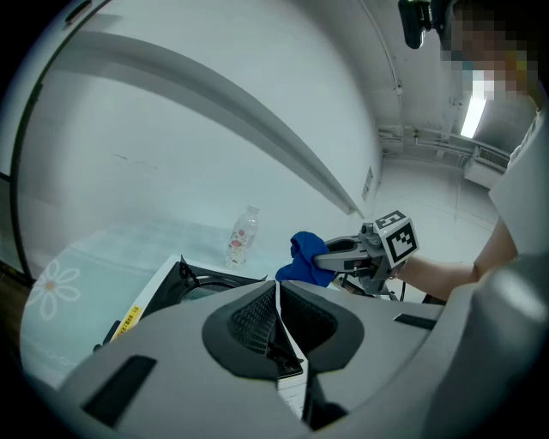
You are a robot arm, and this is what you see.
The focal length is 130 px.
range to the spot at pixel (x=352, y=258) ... 7.7 inches
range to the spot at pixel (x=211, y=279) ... 9.0 inches
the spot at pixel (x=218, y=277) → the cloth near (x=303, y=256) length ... 7.1 inches
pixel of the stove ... Not in view
